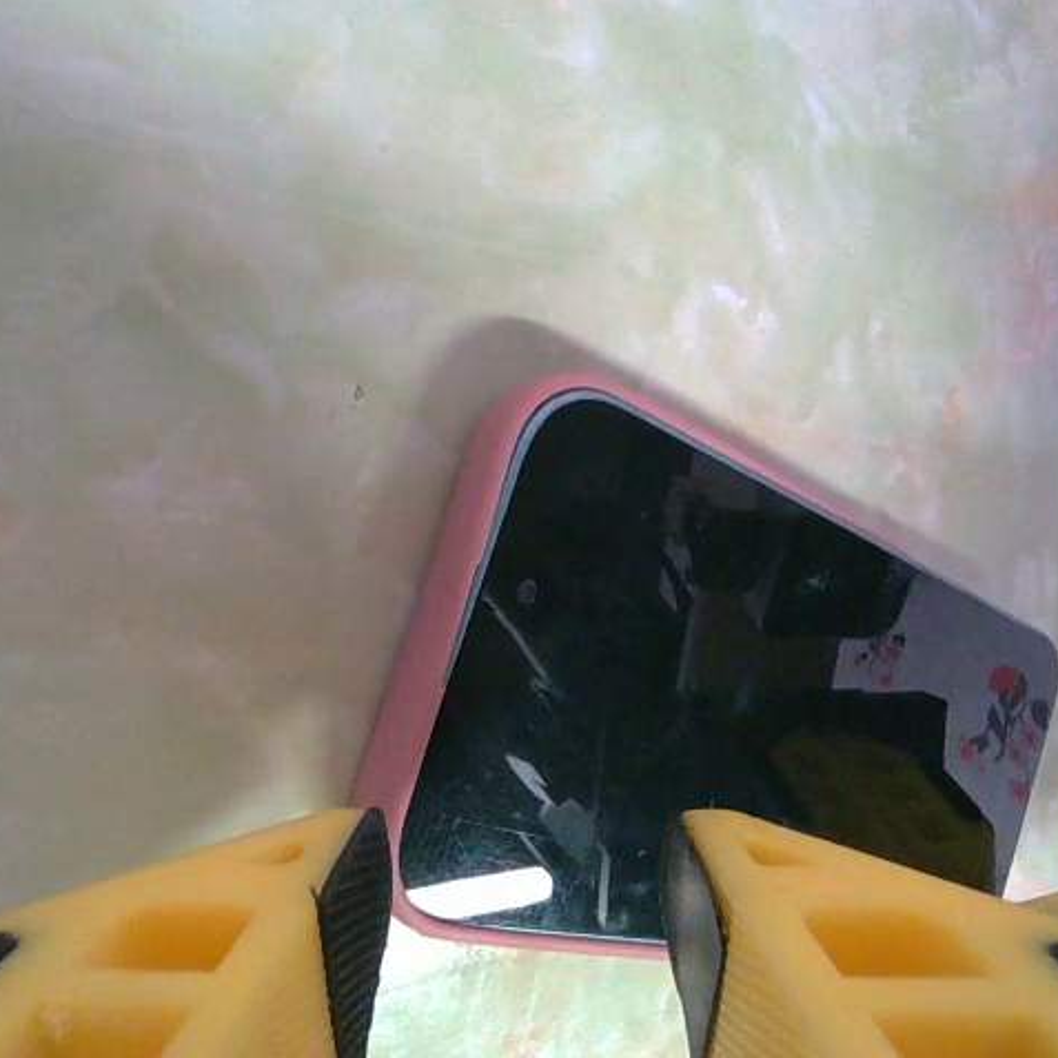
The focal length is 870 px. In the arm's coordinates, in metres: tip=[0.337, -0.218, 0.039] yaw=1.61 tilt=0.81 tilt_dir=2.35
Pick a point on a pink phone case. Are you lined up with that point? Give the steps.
Pink phone case: at (411, 737)
Going straight down, the gripper lands at: (458, 769)
Gap right in the image: about -0.007 m
Gap up in the image: about 0.005 m
Image right, in the arm's axes = (cos(yaw), sin(yaw)) = (cos(1.61), sin(1.61)) = (-0.039, 0.999)
Image up, in the arm's axes = (-sin(yaw), cos(yaw)) = (-0.999, -0.039)
Move = gap right * image right + gap up * image up = -0.007 * (-0.039, 0.999) + 0.005 * (-0.999, -0.039) = (-0.005, -0.007) m
Target = tip + move = (0.337, -0.218) + (-0.005, -0.007) = (0.332, -0.225) m
Length of the move = sqrt((-0.005)^2 + (-0.007)^2) = 0.009 m
Lined up (within 0.02 m)? 0.009 < 0.02, so yes
